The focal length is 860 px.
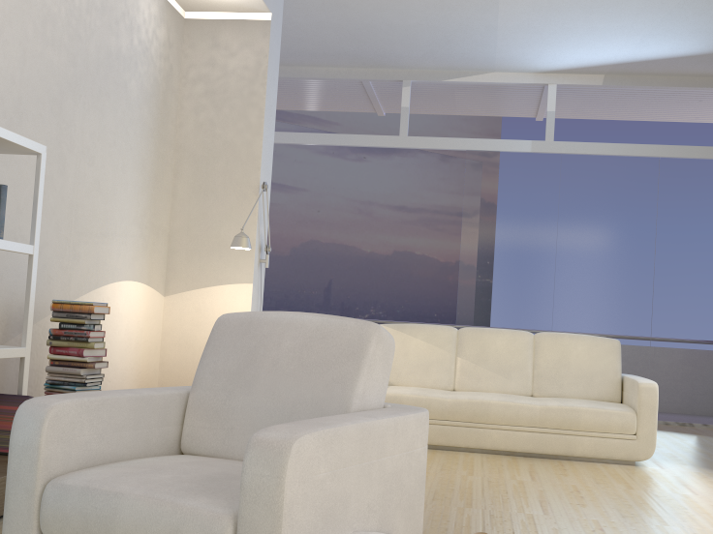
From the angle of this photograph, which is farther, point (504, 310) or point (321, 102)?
point (321, 102)

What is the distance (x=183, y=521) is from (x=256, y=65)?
17.3 ft

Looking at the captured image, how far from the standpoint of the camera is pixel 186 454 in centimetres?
279

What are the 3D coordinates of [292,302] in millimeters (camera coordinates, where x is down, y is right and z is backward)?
(579, -1050, -14027)

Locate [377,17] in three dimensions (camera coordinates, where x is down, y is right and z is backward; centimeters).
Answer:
(-224, 19, -777)

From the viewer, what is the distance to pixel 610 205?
29.2ft

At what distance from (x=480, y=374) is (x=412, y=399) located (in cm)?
74

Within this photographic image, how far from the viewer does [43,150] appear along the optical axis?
396cm

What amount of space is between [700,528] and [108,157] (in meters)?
4.15

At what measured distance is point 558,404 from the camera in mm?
5779

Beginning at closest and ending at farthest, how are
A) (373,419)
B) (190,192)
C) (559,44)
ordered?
(373,419), (190,192), (559,44)

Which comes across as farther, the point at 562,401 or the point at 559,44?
the point at 559,44

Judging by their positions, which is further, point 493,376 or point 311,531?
point 493,376

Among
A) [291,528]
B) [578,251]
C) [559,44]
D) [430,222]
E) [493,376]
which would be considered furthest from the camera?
[430,222]

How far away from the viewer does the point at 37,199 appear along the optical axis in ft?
12.9

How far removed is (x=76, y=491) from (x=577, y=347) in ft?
15.7

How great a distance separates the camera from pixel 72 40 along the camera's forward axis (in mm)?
5127

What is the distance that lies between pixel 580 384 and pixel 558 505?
219 centimetres

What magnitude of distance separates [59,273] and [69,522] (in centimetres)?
311

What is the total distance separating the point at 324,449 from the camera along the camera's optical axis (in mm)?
2092

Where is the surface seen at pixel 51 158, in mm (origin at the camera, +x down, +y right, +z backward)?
(-623, -1743, -4955)

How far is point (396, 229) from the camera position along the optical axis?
1515cm

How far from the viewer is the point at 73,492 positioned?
2.25 metres
